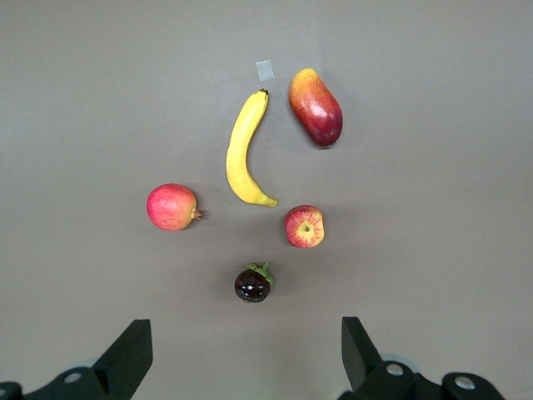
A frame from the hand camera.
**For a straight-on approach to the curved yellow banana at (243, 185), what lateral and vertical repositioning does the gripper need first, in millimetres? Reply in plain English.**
About 32 millimeters left and 60 millimeters up.

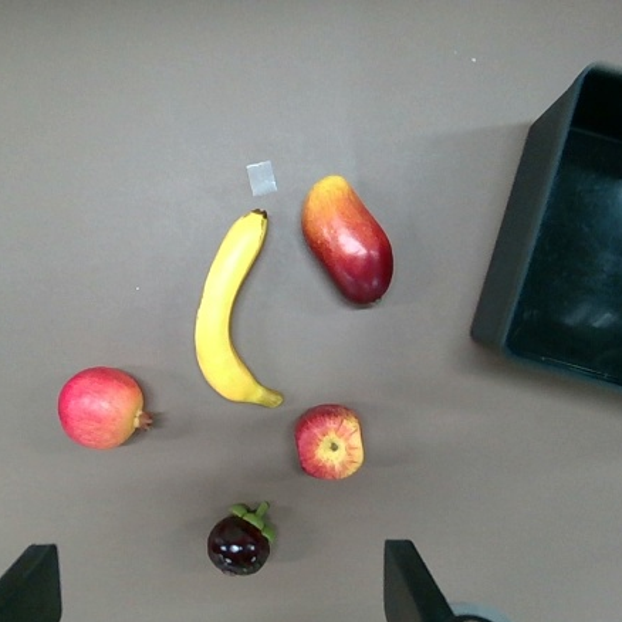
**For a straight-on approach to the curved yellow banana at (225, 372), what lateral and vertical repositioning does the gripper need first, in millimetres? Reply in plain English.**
About 24 millimeters left and 6 millimeters up.

